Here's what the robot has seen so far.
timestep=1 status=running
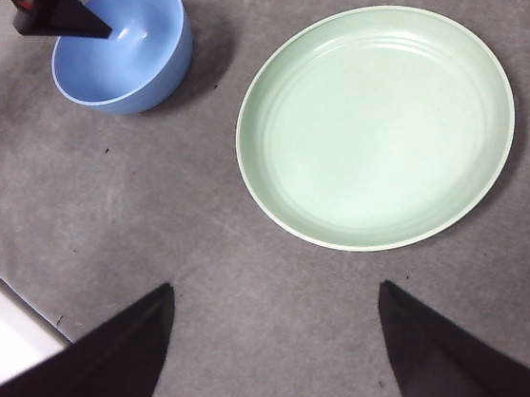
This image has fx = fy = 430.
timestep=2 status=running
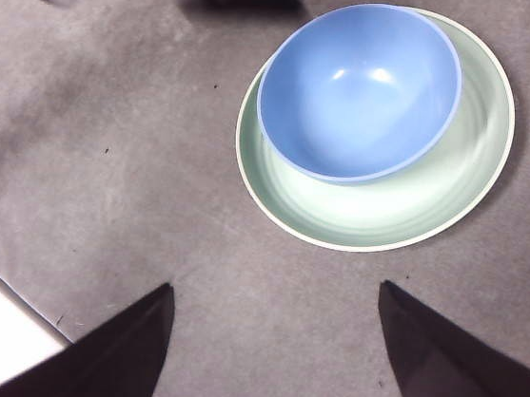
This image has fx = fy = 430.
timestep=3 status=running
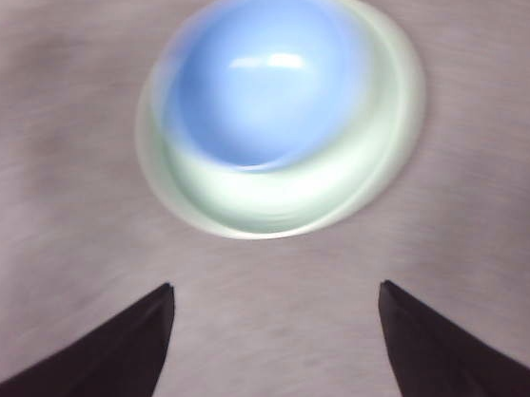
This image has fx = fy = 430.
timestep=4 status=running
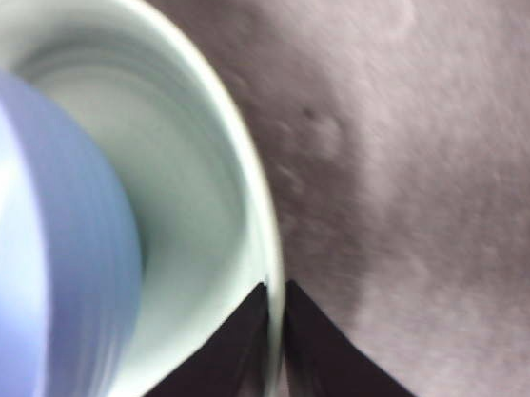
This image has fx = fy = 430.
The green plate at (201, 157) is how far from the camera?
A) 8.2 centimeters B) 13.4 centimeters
B
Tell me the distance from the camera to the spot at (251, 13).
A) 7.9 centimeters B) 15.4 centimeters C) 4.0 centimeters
B
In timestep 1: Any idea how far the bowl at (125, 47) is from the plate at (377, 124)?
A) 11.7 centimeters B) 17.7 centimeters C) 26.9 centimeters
C
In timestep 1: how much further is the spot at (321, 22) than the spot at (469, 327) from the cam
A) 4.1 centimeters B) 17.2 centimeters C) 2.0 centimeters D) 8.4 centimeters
D
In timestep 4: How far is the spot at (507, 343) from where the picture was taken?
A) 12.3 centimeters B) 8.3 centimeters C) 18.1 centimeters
A
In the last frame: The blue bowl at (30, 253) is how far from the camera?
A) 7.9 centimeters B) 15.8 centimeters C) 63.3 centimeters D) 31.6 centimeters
B
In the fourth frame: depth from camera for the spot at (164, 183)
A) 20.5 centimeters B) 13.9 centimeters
B
